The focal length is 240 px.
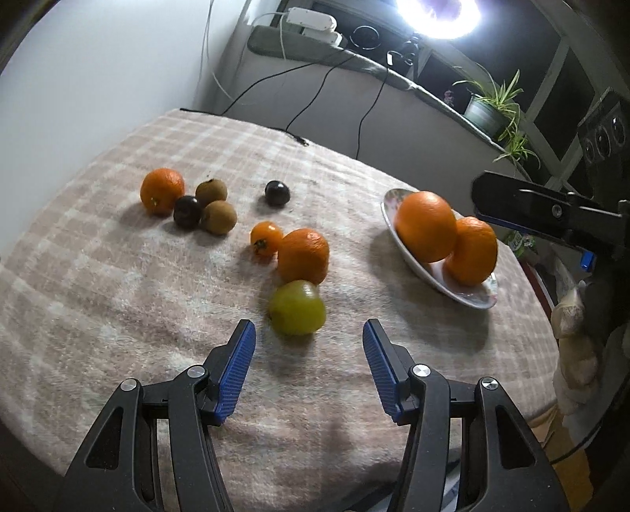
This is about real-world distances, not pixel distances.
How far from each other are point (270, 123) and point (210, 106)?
0.563ft

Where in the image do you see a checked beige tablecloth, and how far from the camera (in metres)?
(118,299), 0.108 metres

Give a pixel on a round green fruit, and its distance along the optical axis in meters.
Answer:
(297,307), 0.130 meters

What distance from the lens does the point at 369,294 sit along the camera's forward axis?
0.18m

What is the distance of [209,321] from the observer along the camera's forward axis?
12.7cm

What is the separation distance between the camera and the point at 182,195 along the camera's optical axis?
165 mm

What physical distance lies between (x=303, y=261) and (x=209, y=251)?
0.218ft

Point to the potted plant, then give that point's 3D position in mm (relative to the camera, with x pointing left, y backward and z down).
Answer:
(488, 110), at (-557, -491, -475)

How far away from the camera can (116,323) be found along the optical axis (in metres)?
0.10

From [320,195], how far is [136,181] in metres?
0.19

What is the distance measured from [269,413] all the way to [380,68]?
670mm

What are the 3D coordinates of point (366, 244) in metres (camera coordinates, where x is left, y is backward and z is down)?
(-0.054, -0.231, -0.017)

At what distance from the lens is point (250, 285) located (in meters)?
0.15

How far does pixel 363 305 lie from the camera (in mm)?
175

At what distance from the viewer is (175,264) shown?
0.460ft

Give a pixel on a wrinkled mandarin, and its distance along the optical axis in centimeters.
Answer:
[303,256], 14.9 centimeters

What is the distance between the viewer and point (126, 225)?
14.2cm

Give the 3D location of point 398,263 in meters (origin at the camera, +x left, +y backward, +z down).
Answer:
(-0.086, -0.227, 0.001)

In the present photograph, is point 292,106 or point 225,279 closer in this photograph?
point 225,279

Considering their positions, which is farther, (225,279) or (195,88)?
(195,88)
